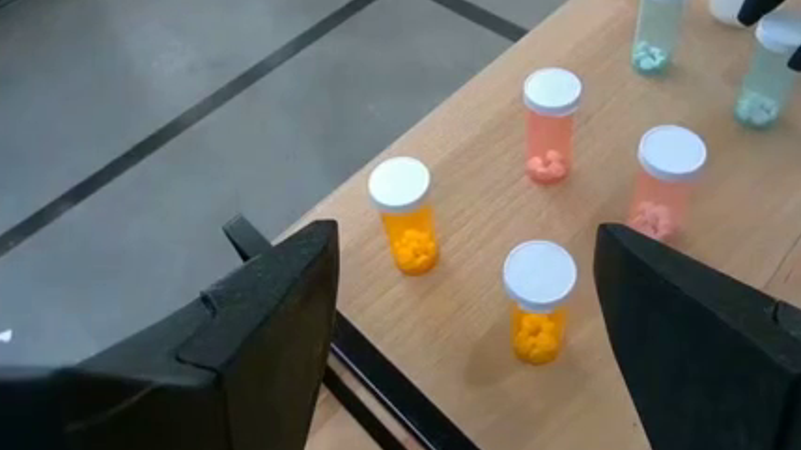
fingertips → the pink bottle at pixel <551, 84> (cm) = 19.0
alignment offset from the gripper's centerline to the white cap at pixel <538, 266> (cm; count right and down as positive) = [3.2, 6.3]
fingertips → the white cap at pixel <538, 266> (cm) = 12.2
